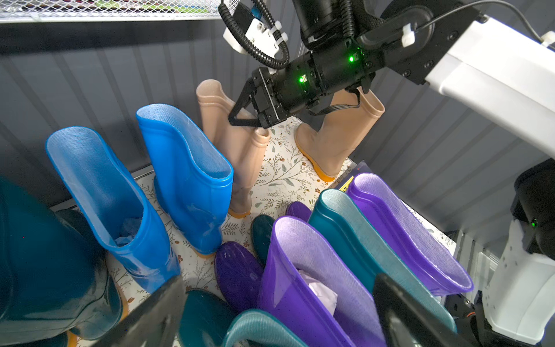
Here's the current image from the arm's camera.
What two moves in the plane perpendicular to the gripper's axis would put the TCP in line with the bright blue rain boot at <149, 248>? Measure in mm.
left 132 millimetres and down 68 millimetres

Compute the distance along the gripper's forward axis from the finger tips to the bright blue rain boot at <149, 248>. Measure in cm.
8.4 centimetres

